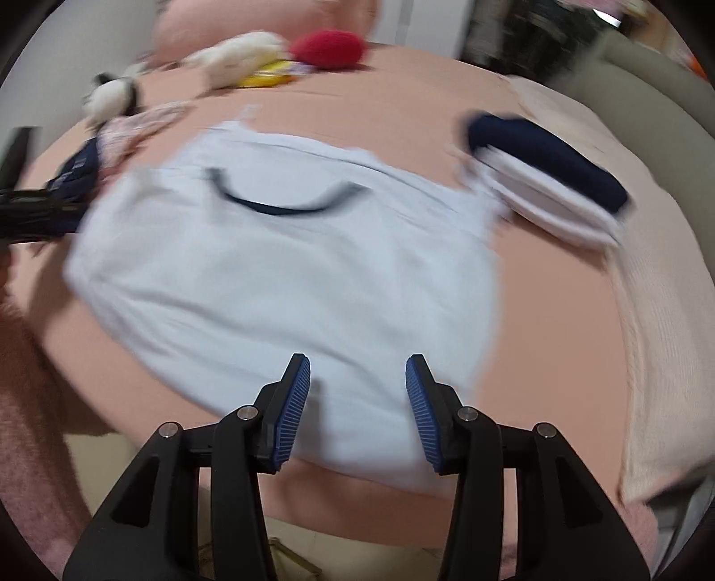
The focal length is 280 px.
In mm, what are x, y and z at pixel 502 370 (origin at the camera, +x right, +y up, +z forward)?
(106, -55, 174)

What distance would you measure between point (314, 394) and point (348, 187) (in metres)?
0.175

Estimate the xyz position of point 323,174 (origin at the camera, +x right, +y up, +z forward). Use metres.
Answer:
(-0.030, 0.113, 0.243)

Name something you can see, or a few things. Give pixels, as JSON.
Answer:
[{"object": "cream blanket", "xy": [662, 313]}]

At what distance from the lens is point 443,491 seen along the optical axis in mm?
126

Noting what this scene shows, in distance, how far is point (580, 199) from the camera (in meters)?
0.215

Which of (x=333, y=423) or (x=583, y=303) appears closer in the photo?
(x=333, y=423)

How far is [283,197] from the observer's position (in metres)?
0.220

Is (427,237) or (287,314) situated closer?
(287,314)

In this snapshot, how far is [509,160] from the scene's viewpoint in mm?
231

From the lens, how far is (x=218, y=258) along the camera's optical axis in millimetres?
178

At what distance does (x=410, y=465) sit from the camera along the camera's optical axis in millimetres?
131

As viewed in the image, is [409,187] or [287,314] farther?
[409,187]

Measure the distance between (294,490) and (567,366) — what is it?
22.5cm

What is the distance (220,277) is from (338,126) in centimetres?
28.0

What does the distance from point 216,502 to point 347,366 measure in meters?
0.114

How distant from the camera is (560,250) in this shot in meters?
0.248

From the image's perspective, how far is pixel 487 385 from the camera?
0.168 meters
